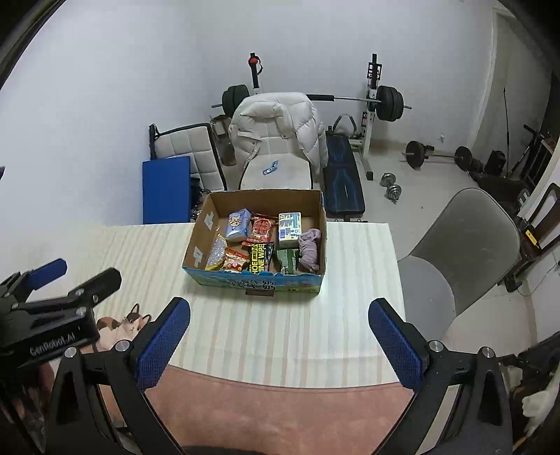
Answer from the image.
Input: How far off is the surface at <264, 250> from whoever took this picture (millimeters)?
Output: 533
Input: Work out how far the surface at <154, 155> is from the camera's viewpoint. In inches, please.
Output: 39.1
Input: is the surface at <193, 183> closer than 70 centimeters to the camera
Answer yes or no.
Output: no
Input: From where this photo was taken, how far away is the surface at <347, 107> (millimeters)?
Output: 1588
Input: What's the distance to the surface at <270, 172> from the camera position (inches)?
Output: 47.5
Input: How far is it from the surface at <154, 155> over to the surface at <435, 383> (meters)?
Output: 1.307
